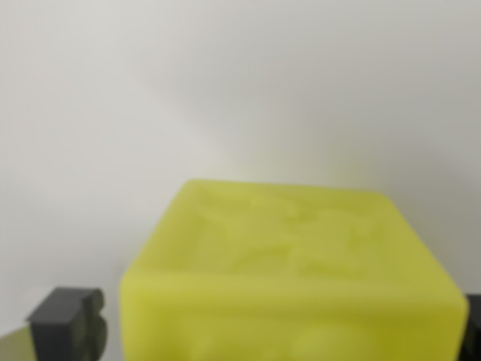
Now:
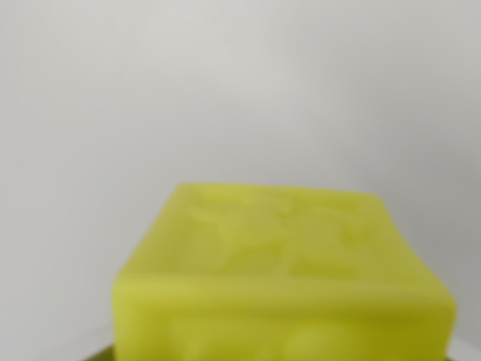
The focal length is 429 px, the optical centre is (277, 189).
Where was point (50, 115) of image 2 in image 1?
out of view
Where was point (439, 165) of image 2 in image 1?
out of view
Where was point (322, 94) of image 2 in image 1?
[435, 151]
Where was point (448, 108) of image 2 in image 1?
out of view
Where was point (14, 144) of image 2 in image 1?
out of view
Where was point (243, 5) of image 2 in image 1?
out of view
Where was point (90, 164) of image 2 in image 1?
out of view
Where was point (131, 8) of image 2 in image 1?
out of view
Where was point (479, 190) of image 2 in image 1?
out of view
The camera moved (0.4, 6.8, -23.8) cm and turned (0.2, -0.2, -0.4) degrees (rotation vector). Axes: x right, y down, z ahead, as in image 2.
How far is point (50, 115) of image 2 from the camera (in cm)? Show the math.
In image 1: out of view, so can't triangulate
Estimated depth ≈ 35.3 cm
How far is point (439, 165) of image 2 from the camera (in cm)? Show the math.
In image 1: out of view, so can't triangulate
Estimated depth ≈ 36.6 cm
